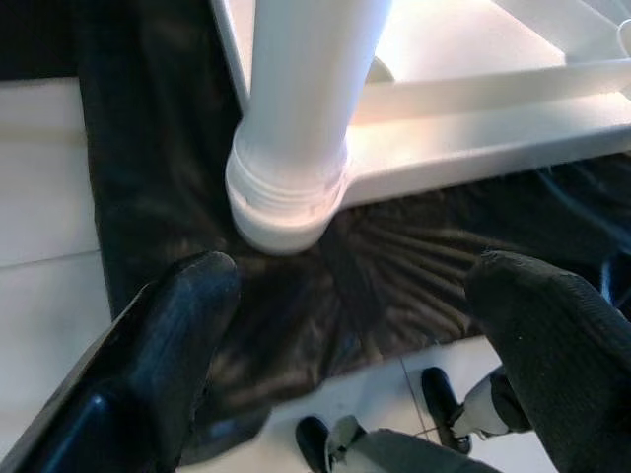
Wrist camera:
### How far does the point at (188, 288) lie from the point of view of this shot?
Around 74 millimeters.

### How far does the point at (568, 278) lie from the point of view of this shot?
Around 74 millimeters.

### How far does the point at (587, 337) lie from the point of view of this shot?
Around 66 millimeters.

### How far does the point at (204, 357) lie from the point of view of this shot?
Around 82 millimeters.

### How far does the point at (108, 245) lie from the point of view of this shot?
Around 212 millimeters.

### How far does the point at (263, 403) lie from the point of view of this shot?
Around 203 millimeters.

